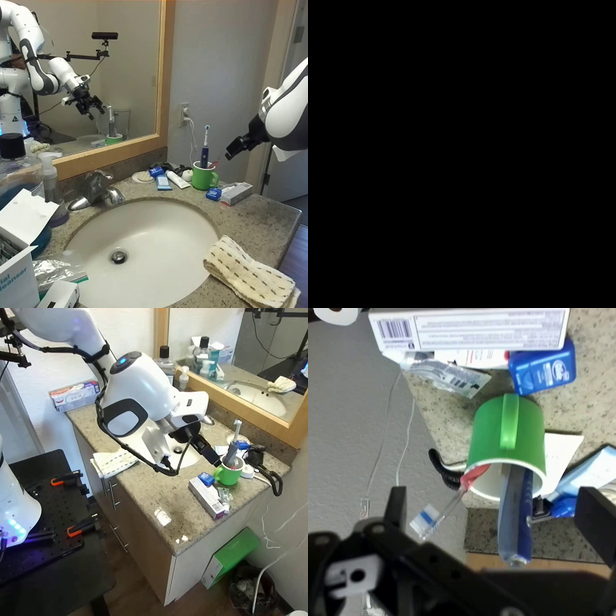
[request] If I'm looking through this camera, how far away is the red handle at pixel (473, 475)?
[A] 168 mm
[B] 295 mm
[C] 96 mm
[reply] B
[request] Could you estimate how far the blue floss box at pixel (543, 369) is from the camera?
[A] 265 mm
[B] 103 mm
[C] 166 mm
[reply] A
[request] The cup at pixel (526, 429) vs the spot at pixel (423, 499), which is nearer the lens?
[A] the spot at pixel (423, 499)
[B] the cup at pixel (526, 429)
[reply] B
